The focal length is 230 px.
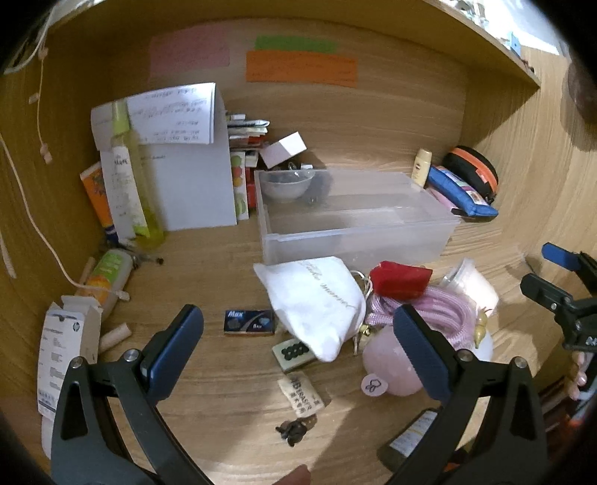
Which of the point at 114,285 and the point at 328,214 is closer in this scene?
the point at 114,285

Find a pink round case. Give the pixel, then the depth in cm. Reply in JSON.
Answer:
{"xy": [388, 369], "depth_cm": 13.3}

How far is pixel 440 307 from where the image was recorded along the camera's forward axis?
0.571 ft

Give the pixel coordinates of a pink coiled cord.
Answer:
(444, 306)

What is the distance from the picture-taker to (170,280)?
0.800ft

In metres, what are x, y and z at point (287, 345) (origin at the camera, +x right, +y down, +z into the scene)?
(-0.009, 0.088, 0.178)

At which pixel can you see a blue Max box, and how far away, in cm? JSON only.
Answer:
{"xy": [247, 322], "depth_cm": 20.2}

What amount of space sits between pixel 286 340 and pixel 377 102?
435mm

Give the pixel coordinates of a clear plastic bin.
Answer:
(358,231)

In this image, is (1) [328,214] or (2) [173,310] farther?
(1) [328,214]

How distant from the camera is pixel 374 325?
0.593ft

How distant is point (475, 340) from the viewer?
144 mm

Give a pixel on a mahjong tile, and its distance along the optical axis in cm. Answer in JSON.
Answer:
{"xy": [292, 353], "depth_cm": 17.3}

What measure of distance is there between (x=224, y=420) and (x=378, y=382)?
0.412 feet

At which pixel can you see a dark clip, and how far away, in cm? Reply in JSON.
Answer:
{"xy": [292, 432], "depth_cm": 12.4}

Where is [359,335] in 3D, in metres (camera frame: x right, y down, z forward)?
(0.056, 0.086, 0.191)

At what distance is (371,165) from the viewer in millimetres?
460

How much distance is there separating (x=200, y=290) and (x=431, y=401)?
263mm

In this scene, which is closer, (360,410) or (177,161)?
(360,410)

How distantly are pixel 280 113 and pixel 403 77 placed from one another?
261 millimetres

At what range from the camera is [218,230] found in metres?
0.315

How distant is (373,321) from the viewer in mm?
182

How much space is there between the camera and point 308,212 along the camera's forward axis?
347 millimetres
